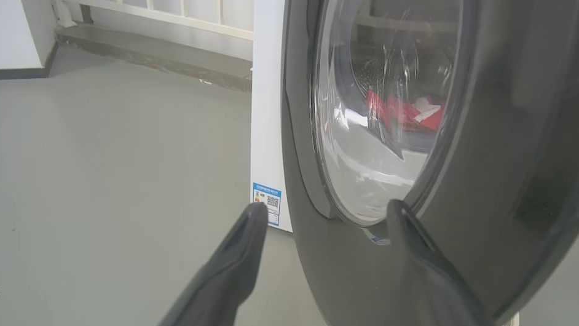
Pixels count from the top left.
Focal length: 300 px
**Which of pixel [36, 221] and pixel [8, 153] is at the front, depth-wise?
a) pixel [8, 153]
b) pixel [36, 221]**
b

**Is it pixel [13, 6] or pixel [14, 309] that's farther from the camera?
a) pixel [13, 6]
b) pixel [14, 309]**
a

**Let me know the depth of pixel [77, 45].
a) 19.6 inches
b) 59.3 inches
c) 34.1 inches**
b

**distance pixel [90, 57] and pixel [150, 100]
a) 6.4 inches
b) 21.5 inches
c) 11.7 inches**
b

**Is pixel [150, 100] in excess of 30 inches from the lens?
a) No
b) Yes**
b

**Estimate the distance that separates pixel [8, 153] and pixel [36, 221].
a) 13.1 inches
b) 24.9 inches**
a

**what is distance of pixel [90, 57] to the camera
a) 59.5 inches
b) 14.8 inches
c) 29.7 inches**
a

